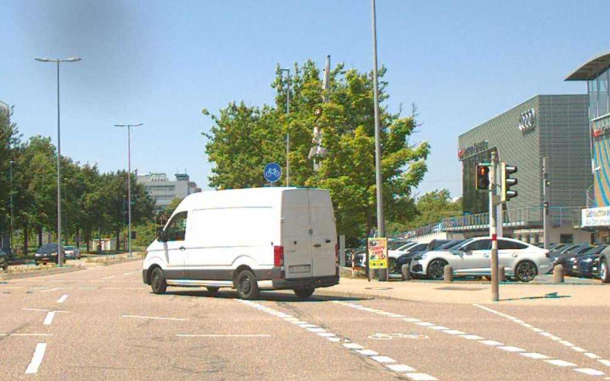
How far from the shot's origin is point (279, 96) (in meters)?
66.3

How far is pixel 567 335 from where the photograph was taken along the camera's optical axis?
48.4 ft

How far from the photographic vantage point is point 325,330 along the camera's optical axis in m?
15.3

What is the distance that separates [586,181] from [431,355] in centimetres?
6704

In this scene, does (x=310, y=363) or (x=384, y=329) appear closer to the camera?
(x=310, y=363)

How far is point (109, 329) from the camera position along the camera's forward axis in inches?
611

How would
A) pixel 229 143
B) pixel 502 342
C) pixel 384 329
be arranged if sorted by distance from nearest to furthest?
pixel 502 342, pixel 384 329, pixel 229 143

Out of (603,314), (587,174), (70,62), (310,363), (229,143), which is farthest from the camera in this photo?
(587,174)

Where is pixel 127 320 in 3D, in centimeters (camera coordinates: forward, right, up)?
(1731, -309, -215)

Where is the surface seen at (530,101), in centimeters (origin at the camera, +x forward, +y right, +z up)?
(7883, 1747, 655)

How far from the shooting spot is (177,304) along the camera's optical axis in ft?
71.2

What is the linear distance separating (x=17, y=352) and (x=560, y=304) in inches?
502

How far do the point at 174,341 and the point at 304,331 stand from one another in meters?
2.34

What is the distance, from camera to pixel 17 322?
1687 centimetres

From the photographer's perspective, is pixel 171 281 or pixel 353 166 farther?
pixel 353 166

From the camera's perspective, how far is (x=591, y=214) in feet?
201

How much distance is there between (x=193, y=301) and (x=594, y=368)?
1305cm

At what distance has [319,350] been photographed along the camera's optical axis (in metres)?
12.7

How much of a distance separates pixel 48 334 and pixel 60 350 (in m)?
2.18

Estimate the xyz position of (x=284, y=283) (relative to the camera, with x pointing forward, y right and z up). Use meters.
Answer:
(22.59, -0.47, -2.01)

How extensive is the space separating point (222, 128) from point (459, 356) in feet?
178

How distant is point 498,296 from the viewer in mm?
23258

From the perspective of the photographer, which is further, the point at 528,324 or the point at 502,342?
the point at 528,324
